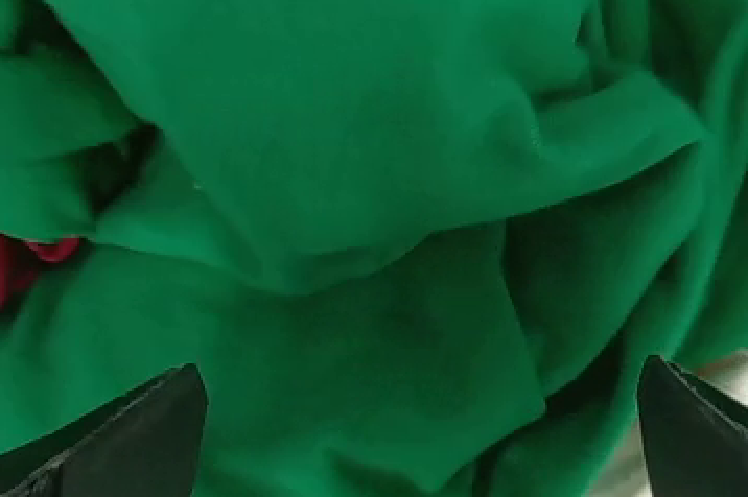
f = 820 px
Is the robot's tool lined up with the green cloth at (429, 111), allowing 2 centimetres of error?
No
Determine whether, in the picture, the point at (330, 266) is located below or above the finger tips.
Above
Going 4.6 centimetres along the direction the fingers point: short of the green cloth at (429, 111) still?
No
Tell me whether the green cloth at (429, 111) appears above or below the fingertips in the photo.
Above
